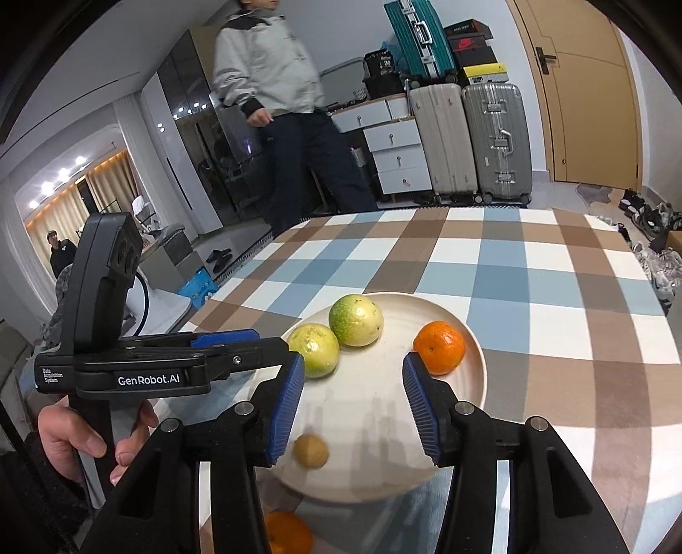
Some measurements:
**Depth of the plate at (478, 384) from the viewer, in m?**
0.162 meters

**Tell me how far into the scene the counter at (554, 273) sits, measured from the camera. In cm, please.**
24.0 centimeters

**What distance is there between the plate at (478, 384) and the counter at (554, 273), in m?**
0.189 meters

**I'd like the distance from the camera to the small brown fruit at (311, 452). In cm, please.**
15.7 centimeters

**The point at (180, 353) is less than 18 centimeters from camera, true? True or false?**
True

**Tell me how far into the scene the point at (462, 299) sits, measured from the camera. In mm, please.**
260 millimeters

